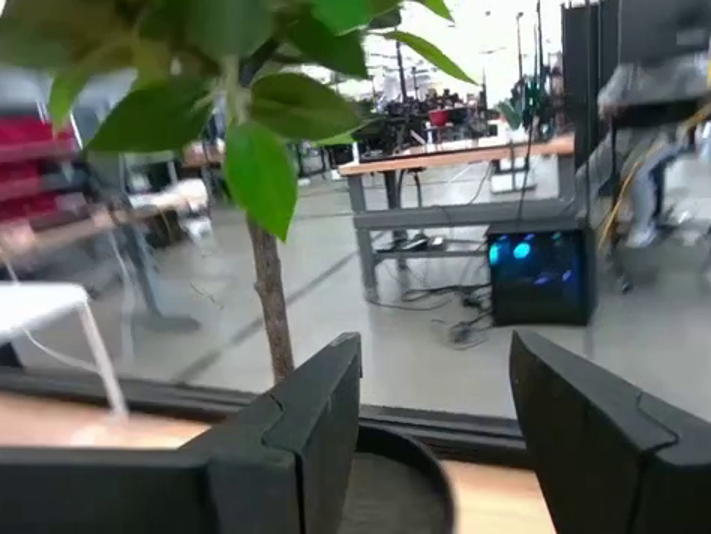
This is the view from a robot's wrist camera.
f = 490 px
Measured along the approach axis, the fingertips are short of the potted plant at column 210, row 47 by 4.6 centimetres.
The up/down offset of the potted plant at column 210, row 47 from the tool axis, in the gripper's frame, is 6.6 centimetres up.
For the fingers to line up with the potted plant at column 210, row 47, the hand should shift 5.8 centimetres to the left.
